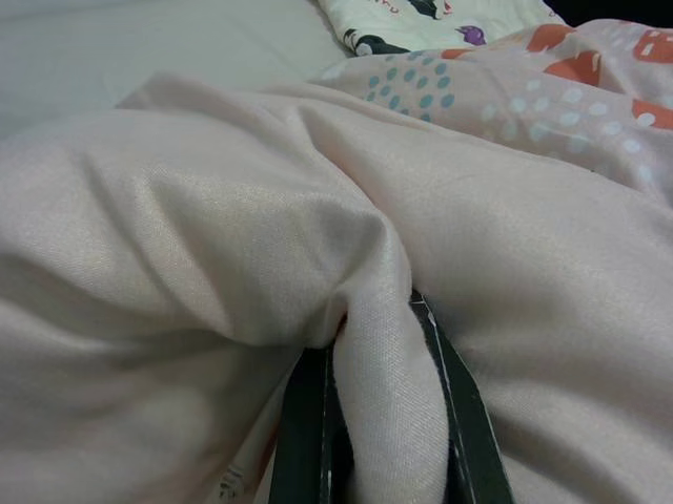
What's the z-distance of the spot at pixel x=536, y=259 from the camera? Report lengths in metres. about 0.084 meters
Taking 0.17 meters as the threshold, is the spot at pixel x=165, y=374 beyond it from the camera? no
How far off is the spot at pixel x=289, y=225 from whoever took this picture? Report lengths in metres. about 0.073 meters
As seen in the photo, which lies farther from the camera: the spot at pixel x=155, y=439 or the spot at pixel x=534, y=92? the spot at pixel x=534, y=92
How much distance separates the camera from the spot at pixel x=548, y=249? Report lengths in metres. about 0.085 meters
